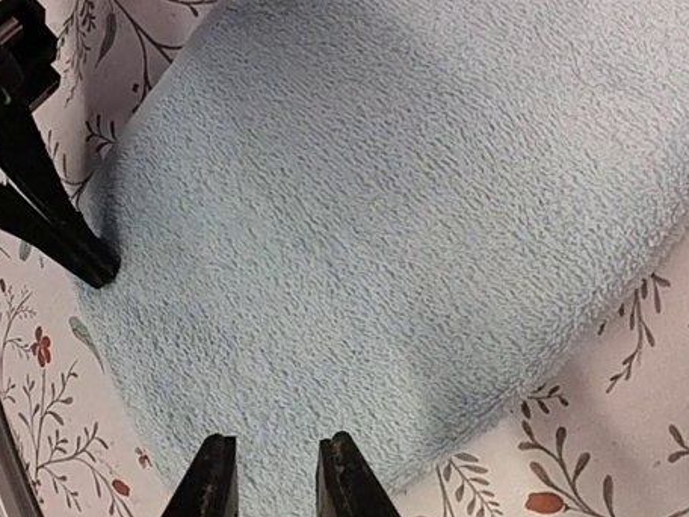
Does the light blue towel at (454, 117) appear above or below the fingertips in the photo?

above

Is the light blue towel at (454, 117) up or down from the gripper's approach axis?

up

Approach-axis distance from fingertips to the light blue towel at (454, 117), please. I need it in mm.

approximately 68 mm

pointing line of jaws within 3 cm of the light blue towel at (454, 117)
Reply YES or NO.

NO

